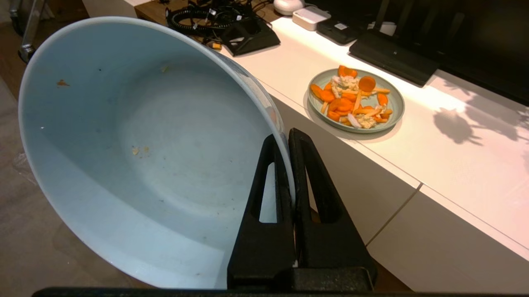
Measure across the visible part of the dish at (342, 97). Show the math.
Real span ≈ 19.4 cm
Opposite edges: (309, 88), (402, 113)
Span in the image = √((402 − 309)² + (113 − 88)²) = 96 px
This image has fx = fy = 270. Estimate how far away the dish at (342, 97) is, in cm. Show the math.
Distance = focal length × real span / span in the image = 270 × 19.4 / 96 = 54.6 cm
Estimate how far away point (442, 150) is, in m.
0.494
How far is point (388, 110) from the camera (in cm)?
53.9
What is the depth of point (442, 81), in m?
0.638
